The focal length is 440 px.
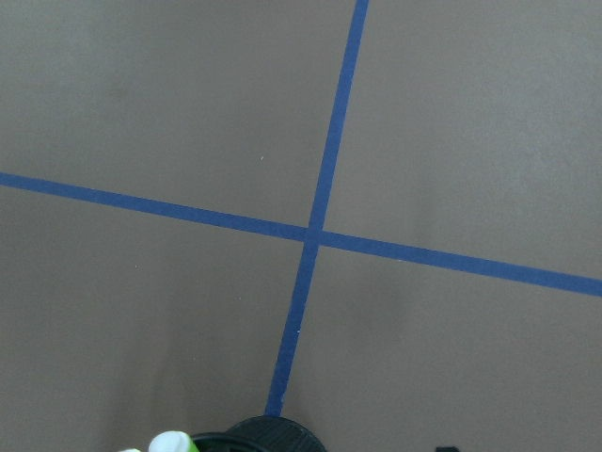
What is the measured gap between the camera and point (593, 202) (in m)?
0.27

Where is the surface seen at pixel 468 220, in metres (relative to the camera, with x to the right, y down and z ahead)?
(0.107, -0.004, 0.279)

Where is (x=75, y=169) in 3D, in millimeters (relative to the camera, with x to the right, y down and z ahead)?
(-173, -45, 336)

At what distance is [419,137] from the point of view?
300 mm

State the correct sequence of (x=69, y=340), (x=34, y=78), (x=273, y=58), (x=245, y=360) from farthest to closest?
(x=34, y=78), (x=273, y=58), (x=69, y=340), (x=245, y=360)

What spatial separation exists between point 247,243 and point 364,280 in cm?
8.2

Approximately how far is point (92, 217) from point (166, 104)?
0.10 metres

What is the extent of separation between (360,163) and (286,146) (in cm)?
5.5

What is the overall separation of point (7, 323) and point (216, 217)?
0.544ft

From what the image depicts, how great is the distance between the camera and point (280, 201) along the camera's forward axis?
0.30 meters

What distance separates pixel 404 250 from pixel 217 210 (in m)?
0.13

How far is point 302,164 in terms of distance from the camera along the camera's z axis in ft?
1.01

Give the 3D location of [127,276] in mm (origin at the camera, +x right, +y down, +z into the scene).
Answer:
(-121, 34, 304)

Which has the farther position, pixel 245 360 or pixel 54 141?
pixel 54 141

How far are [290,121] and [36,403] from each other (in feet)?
0.85

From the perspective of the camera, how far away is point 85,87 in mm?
358

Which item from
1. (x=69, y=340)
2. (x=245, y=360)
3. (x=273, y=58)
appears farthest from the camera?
(x=273, y=58)

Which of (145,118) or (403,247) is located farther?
(145,118)

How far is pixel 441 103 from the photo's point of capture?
12.01 inches

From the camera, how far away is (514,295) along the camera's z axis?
0.26 metres

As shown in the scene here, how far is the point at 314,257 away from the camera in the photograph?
0.29 metres

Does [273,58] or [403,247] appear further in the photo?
[273,58]

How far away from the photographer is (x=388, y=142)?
30.3 centimetres
